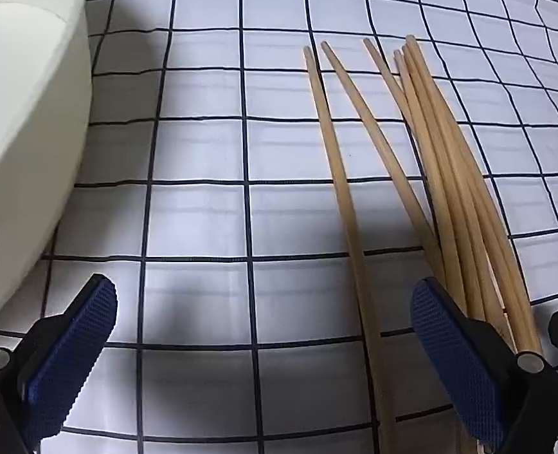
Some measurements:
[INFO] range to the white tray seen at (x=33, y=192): 4.8 inches
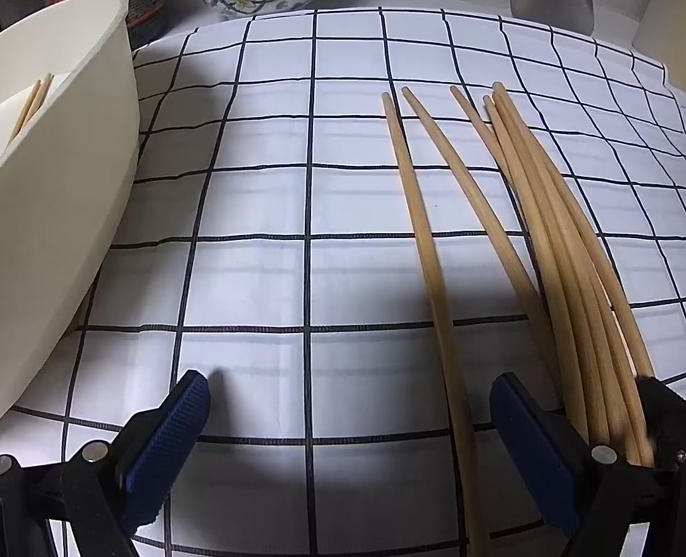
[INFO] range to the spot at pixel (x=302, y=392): 4.7 inches
